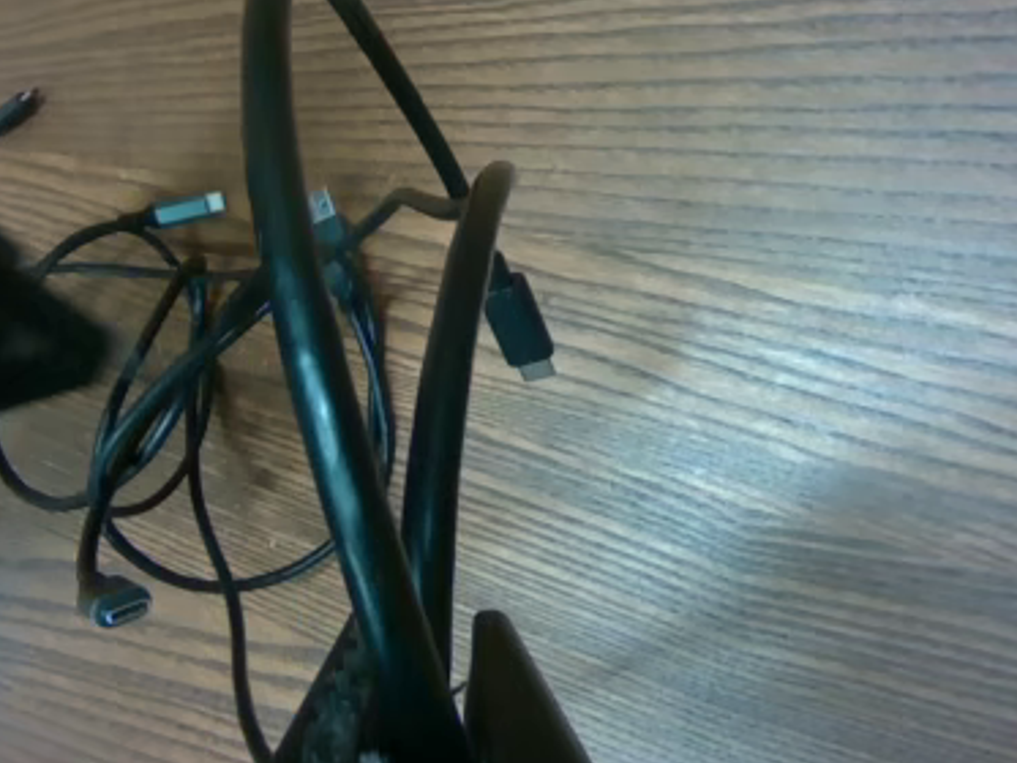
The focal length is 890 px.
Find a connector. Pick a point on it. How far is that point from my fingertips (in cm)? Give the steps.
Where the fingertips would meet: pixel (456, 652), depth ≈ 9.5 cm
Connector: pixel (113, 600), depth ≈ 33.9 cm
Forward = object depth − fingertip depth = 33.9 − 9.5 = 24.4 cm
Right of the fingertips ≈ -13.3 cm
Down from the fingertips ≈ 7.0 cm
Straight-line distance = √(forward² + right² + down²) = √(24.4² + (-13.3)² + 7.0²) = 28.7 cm
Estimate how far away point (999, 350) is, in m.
0.251
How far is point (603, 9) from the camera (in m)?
0.313
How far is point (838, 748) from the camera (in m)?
0.255
